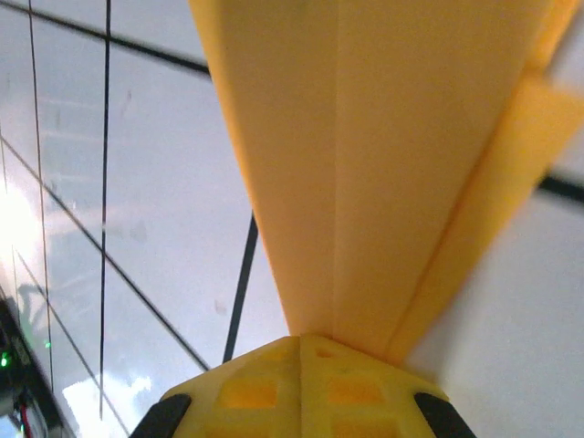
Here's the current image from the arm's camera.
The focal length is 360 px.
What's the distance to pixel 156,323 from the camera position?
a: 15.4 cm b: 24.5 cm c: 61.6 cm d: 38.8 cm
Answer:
a
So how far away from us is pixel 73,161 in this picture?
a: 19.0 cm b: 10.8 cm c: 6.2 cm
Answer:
a
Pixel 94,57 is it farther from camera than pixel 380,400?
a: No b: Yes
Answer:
b
